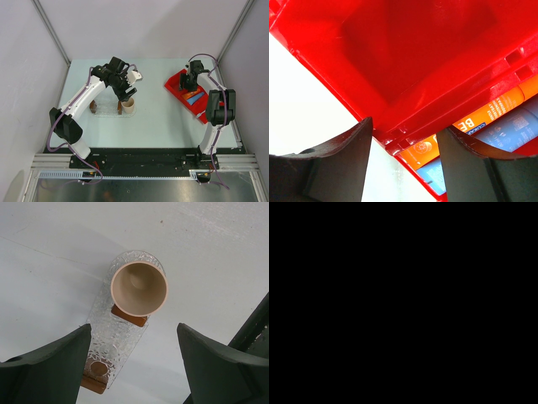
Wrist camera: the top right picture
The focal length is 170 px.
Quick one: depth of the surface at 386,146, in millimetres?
It's roughly 128 millimetres from the lens.

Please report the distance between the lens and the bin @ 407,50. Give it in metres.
Estimated at 0.171 metres.

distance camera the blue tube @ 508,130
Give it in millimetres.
The depth is 164 millimetres.

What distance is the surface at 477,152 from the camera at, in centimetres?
Somewhere near 7.3 centimetres.

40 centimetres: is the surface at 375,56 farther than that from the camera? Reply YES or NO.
NO

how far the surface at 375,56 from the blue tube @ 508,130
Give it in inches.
Best guess: 6.2 inches.

